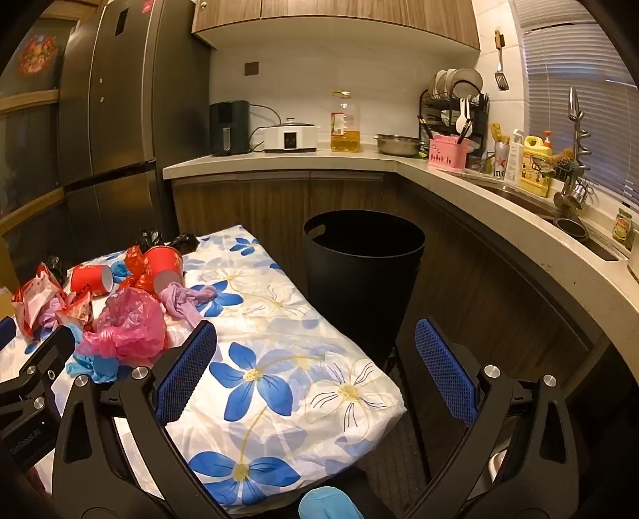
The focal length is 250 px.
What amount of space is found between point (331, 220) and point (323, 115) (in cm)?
107.0

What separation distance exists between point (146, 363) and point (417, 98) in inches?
68.00

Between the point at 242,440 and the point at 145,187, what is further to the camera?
the point at 145,187

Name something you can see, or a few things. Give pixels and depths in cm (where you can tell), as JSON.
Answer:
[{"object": "purple glove", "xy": [187, 300], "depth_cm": 32.1}, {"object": "black bin", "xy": [361, 272], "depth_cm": 34.8}, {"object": "pink bag", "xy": [127, 323], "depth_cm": 20.3}, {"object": "kitchen counter", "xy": [439, 171]}]

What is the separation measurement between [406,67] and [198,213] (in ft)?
4.867

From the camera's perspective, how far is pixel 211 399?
21.1 cm

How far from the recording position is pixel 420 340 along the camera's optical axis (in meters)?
0.101

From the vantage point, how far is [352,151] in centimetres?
118.1

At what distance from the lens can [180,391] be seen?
0.212 feet

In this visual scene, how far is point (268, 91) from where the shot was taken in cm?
120.3

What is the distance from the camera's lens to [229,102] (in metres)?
1.041

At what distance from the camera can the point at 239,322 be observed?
1.026ft

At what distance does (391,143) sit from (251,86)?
0.904 metres

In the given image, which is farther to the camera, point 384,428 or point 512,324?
point 512,324

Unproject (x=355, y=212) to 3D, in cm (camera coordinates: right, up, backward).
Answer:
(8.7, 9.3, -53.2)

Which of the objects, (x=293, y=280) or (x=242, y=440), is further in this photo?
(x=293, y=280)

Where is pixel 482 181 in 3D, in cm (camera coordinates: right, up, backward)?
(65.1, 28.5, -76.0)

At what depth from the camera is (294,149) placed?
3.556ft
